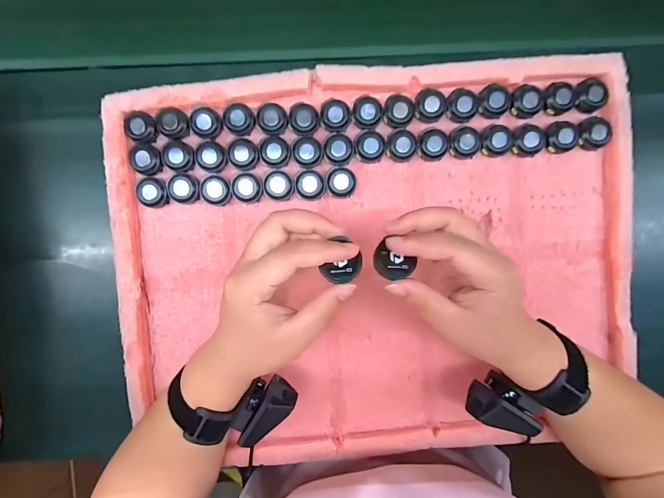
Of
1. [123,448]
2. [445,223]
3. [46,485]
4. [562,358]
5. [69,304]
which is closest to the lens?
[445,223]

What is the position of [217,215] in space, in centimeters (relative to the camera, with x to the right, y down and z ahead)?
(-11.3, -3.3, 33.6)

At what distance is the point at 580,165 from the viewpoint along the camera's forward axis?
34.0 cm

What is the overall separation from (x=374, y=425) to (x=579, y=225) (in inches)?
11.47

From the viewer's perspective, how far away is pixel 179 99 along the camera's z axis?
322 mm

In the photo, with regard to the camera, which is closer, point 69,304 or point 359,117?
point 359,117

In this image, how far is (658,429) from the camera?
283 mm

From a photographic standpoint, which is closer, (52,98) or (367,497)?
(367,497)

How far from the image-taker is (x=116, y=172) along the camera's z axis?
323 millimetres

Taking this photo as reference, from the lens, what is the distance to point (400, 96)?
328 mm

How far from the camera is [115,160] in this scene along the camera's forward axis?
32.2cm

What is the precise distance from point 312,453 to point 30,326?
0.348 meters

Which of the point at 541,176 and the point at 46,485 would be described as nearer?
the point at 541,176

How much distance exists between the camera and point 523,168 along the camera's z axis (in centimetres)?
33.8

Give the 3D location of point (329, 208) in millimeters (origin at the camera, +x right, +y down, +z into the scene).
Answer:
(-2, -40, 338)

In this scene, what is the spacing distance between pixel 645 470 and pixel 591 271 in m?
0.172

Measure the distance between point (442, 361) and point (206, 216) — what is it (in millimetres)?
277

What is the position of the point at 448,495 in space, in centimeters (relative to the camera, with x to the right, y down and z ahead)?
(9.4, 19.9, 27.4)

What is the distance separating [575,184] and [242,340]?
1.147 ft

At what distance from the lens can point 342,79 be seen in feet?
1.052

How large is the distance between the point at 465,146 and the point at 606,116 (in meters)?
0.144

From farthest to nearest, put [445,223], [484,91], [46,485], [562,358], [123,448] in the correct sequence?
1. [46,485]
2. [484,91]
3. [123,448]
4. [562,358]
5. [445,223]

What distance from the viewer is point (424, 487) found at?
11.19 inches
